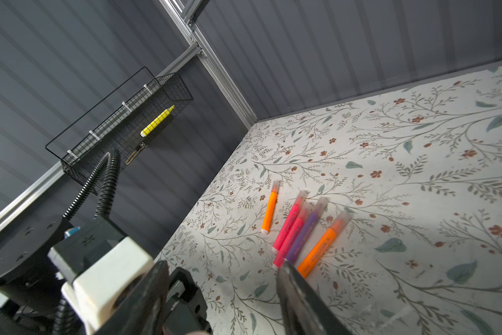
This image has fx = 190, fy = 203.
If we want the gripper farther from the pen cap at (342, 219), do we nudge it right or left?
left
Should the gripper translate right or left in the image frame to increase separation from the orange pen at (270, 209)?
left
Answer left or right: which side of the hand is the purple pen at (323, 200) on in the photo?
right
